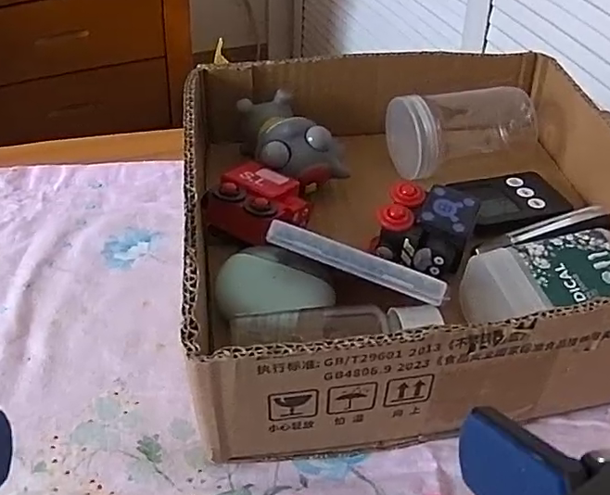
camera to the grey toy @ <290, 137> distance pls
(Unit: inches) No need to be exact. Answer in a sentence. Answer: Along the camera's viewing axis, the grey toy @ <290, 137> is 16 in out.
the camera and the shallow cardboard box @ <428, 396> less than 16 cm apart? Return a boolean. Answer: False
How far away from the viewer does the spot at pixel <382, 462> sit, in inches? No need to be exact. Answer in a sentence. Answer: The spot at pixel <382, 462> sits 12 in from the camera.
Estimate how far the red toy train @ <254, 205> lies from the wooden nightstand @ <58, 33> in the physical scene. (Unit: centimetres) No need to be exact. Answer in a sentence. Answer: Between the wooden nightstand @ <58, 33> and the red toy train @ <254, 205>, the distance is 90 cm.
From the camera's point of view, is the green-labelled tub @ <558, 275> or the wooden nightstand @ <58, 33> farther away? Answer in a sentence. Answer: Seen from the camera, of the wooden nightstand @ <58, 33> and the green-labelled tub @ <558, 275> the further one is the wooden nightstand.
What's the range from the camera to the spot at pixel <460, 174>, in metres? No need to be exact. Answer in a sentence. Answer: The range from the camera to the spot at pixel <460, 174> is 0.45 m.
